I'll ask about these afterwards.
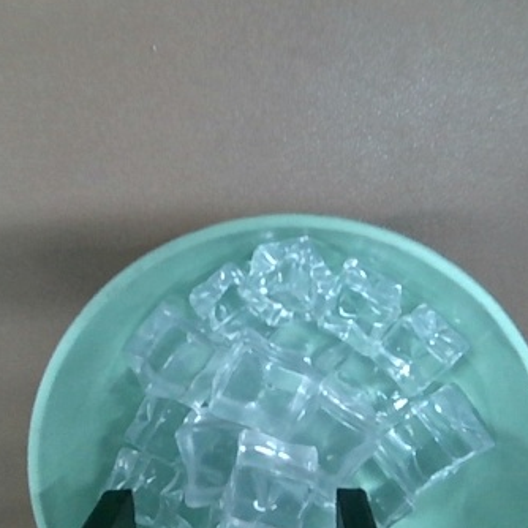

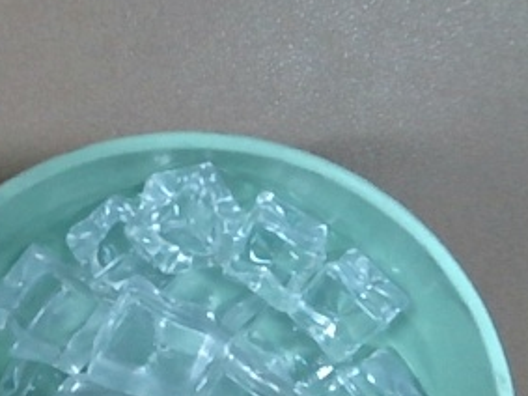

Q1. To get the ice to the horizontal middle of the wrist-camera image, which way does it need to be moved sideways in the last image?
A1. left

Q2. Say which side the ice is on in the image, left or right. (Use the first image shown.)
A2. right

